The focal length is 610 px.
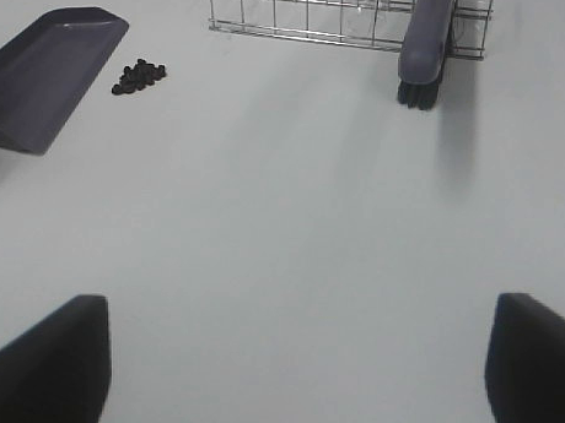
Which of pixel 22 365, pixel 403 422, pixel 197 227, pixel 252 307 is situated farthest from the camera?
pixel 197 227

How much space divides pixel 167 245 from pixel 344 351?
0.156 meters

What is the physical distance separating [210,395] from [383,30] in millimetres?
441

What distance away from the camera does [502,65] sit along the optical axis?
60.6 centimetres

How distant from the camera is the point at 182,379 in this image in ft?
1.300

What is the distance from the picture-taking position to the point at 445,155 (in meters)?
0.522

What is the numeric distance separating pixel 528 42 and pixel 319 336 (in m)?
0.412

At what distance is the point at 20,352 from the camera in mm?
94

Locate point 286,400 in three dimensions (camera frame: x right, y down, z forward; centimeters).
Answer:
(0.3, 11.5, 38.4)

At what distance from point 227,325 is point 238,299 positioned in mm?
21

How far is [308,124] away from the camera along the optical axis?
55.7 centimetres

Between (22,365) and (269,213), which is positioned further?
(269,213)

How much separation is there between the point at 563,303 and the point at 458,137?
0.578 ft

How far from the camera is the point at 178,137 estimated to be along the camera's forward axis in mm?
551

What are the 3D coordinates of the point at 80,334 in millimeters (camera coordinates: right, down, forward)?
(-34, 20, 106)

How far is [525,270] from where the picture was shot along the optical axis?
43.9 cm

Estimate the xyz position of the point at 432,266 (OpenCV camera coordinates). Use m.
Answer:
(0.109, 0.040, 0.444)

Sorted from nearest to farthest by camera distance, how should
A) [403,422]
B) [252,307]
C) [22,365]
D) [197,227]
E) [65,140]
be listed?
[22,365], [403,422], [252,307], [197,227], [65,140]

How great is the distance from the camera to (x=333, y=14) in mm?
683

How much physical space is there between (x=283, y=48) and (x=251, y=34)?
43 millimetres

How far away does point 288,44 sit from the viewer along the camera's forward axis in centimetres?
64.6

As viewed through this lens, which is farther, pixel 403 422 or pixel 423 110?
pixel 423 110

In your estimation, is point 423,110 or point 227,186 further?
point 423,110
